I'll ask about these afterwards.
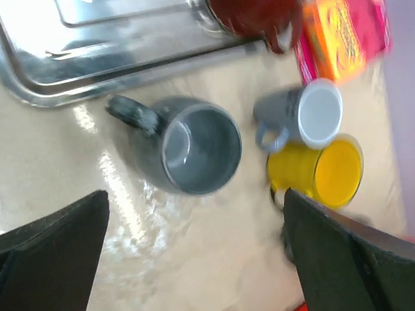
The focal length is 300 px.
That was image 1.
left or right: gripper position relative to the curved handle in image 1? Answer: right
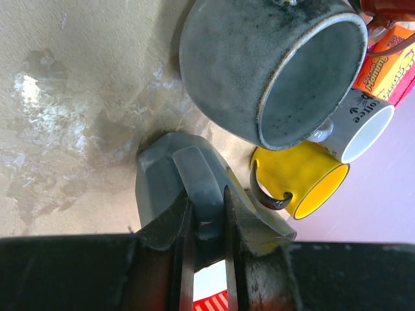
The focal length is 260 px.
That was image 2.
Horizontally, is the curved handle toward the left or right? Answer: right
